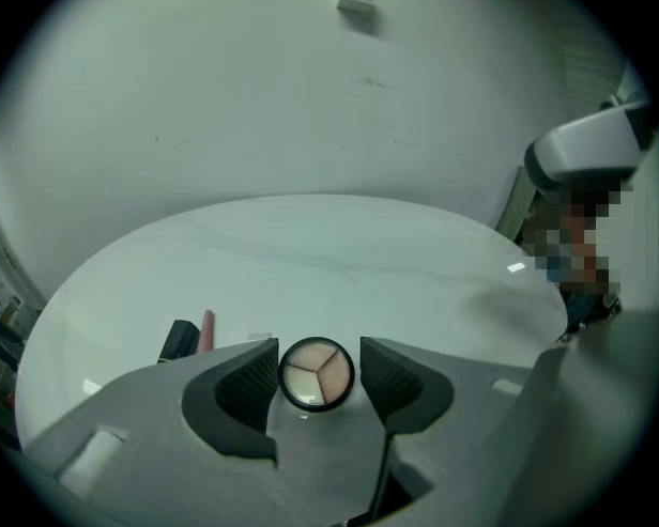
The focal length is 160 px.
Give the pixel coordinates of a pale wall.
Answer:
(305, 97)

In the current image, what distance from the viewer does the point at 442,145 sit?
41.4cm

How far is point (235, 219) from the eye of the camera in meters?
0.299

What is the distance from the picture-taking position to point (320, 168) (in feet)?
1.329

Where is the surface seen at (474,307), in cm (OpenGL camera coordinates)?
(17.7, -5.4, -15.5)

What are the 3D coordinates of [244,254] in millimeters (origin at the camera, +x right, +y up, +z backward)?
(-118, 12, -208)

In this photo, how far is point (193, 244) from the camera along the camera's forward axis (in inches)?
8.87

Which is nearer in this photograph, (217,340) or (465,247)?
(217,340)

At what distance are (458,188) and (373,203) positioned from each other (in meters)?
0.451

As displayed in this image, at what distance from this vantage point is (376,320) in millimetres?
144

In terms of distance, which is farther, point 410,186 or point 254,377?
point 410,186

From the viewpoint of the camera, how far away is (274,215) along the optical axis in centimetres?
31.6

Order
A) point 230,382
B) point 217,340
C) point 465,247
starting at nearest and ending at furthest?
point 230,382 < point 217,340 < point 465,247

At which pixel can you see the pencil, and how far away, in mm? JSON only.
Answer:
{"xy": [207, 332], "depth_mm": 110}

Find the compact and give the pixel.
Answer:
(317, 373)

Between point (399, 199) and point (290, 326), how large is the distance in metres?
0.538

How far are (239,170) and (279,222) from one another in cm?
23.4

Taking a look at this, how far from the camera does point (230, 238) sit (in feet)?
0.790

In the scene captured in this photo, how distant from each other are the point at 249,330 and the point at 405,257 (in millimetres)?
218

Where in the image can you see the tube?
[178,339]

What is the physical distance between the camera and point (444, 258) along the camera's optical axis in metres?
0.231
